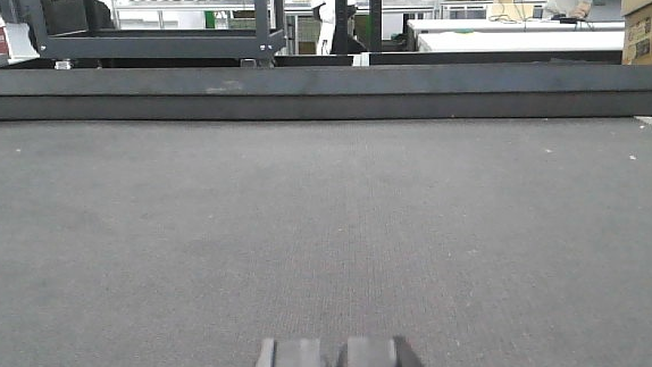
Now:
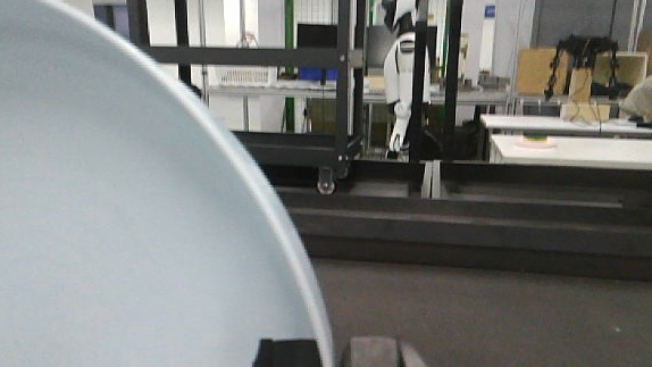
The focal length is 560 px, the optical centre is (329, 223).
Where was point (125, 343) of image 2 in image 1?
out of view
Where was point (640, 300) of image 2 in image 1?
[569, 129]
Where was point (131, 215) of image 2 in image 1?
out of view
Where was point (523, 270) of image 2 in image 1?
[453, 117]
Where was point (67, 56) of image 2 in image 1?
out of view
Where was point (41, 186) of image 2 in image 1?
out of view
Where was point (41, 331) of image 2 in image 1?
out of view
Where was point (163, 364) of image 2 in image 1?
out of view
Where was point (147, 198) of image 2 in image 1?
out of view
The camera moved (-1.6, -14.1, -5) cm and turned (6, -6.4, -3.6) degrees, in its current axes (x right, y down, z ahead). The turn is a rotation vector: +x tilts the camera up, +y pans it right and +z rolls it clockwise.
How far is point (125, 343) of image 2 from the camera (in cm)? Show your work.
In image 1: out of view, so can't triangulate
Depth ≈ 14.2 cm
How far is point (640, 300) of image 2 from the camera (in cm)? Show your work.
In image 1: (569, 129)
Lens distortion: small
Corrected for the turn = (569, 129) rotated by (-6, 6.4, 3.6) degrees = (648, 203)
Disparity in y = 203 - 300 = -97 px
Pixels from centre = 203 - 223 = -20 px
Depth = (focal length × move down - pixels from centre × move ahead) / disparity = (560 × (-14.1) - (-20) × (-5)) / (-97) = (-7896 - 100) / (-97) = -7996 / (-97) = 82.4 cm
